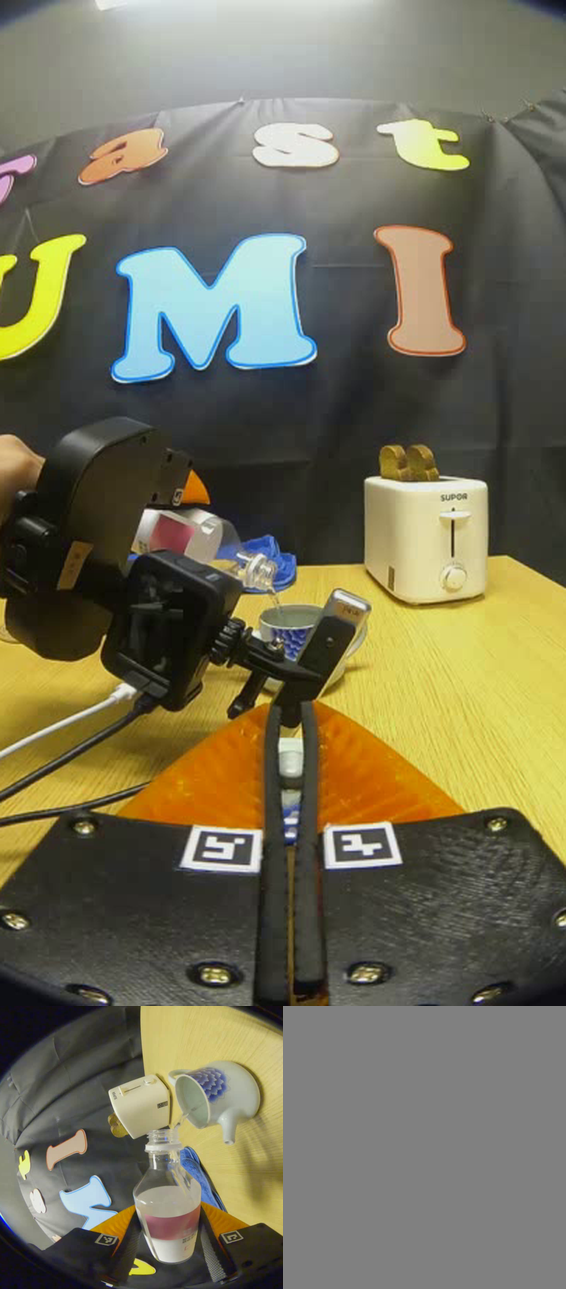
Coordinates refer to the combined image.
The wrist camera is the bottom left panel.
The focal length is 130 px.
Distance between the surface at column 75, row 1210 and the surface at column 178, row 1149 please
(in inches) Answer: 26.5 inches
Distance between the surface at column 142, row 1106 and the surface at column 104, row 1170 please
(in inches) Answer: 13.5 inches
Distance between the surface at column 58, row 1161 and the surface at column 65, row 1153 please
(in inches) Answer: 2.9 inches
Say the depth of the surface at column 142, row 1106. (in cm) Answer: 32.4 centimeters
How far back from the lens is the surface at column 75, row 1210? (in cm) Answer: 51.4 centimeters
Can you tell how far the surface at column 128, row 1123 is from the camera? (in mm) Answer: 369 millimeters
